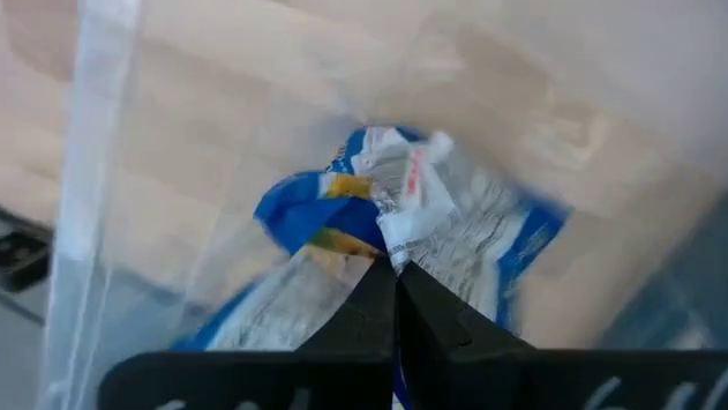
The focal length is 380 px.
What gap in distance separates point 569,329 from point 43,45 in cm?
38.8

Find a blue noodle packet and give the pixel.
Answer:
[342, 216]

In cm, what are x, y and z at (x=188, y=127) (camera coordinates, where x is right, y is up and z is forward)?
(-11.5, 5.1, 24.3)

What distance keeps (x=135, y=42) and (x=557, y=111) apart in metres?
0.245

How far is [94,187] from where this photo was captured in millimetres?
294

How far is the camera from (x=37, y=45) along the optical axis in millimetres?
253

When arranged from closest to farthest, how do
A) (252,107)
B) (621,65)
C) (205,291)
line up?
(621,65) < (252,107) < (205,291)

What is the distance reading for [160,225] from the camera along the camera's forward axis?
289 millimetres

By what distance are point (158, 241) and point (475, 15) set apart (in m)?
0.276

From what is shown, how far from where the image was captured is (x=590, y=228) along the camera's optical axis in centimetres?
19.5

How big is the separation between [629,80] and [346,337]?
0.175 m

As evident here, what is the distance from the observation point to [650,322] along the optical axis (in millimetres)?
206

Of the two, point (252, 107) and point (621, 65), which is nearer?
point (621, 65)

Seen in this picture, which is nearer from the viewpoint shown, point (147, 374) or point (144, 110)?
point (147, 374)

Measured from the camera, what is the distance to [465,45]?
177 mm

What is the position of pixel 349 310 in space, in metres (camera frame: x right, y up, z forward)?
(-0.003, -0.020, 0.072)

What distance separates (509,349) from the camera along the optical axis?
0.057 metres

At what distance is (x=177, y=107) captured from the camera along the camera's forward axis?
0.239 m
